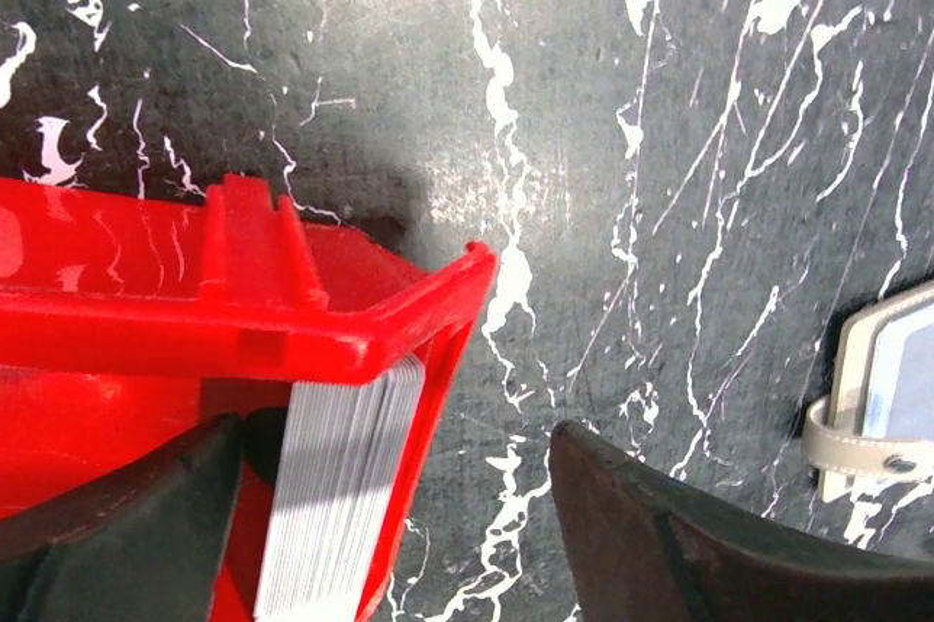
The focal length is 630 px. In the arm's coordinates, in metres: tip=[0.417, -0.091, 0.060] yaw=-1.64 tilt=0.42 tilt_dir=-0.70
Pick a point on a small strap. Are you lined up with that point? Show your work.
Small strap: at (899, 460)
Where the gripper would land: (393, 428)
Error right in the picture ≈ 0.198 m
Error up in the picture ≈ -0.060 m
Picture right, in the arm's axes = (cos(yaw), sin(yaw)) = (cos(-1.64), sin(-1.64)) = (-0.069, -0.998)
Picture up, in the arm's axes = (-sin(yaw), cos(yaw)) = (0.998, -0.069)
Move = error right · picture right + error up · picture up = 0.198 · (-0.069, -0.998) + (-0.060) · (0.998, -0.069) = (-0.074, -0.193) m
Goal = tip + move = (0.417, -0.091) + (-0.074, -0.193) = (0.343, -0.284) m
Distance to move = √((-0.074)² + (-0.193)²) = 0.207 m
Lined up (within 0.02 m)? 0.207 ≥ 0.02, so no
